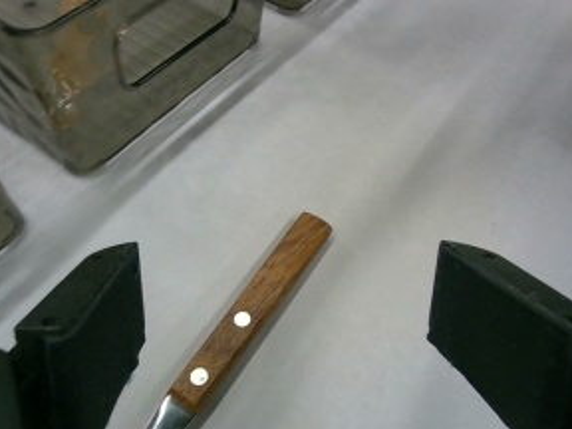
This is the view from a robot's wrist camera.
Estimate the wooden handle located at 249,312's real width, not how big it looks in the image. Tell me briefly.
Around 1.3 centimetres across.
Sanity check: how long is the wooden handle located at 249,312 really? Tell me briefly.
around 9.7 centimetres
